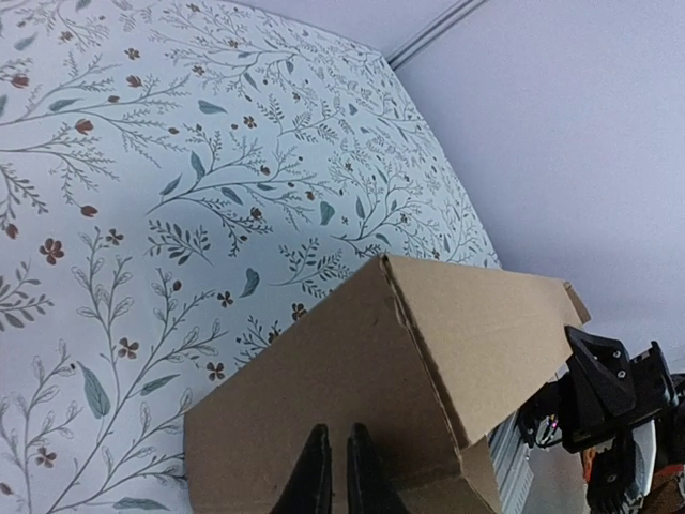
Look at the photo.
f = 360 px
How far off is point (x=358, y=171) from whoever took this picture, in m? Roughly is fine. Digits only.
0.46
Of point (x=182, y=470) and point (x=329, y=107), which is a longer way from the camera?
point (x=329, y=107)
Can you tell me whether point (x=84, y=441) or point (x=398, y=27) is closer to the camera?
point (x=84, y=441)
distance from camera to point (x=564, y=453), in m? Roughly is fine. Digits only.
0.62
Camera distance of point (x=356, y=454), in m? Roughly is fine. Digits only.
0.08
